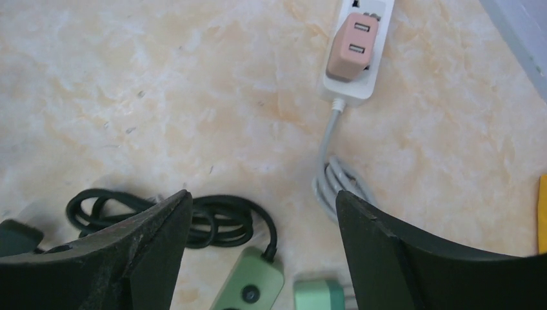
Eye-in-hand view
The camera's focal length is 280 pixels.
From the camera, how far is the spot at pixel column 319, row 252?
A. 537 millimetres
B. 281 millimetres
B
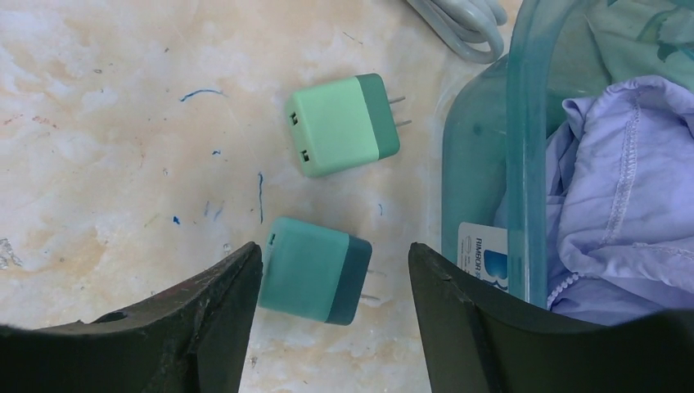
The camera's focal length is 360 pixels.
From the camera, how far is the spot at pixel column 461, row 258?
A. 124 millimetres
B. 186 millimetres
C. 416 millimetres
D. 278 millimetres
B
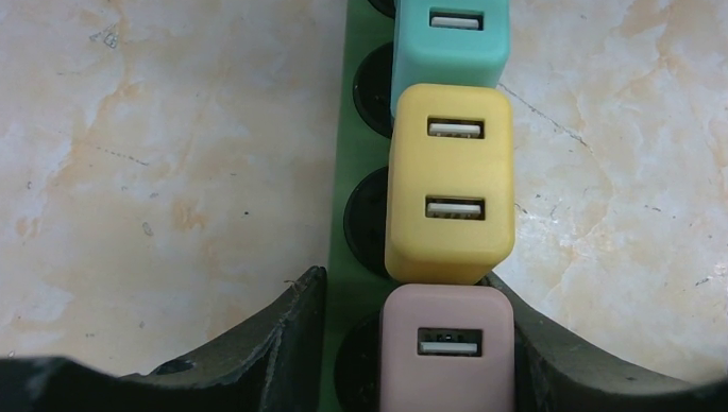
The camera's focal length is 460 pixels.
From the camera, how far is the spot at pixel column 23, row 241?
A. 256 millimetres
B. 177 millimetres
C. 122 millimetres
B
